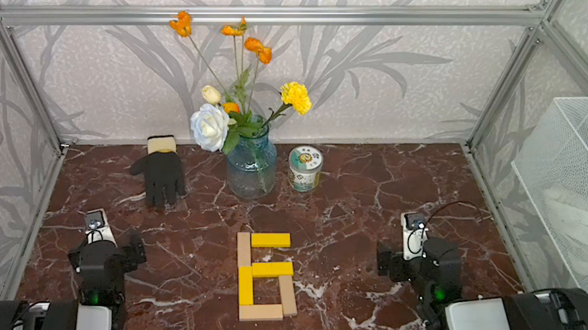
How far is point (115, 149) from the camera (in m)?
1.245
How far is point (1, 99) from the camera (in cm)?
101.7
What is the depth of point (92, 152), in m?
1.222
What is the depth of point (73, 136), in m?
1.260
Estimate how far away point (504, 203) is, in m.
1.158
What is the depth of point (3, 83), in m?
1.026
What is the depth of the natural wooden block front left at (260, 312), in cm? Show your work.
Opposite edges: (238, 312), (282, 312)
Actual span: about 9.2 cm
Span in the image = 282 - 238 = 44 px
Focal length: about 440 px
Depth = focal length * actual span / span in the image = 440 * 9.2 / 44 = 92.0 cm
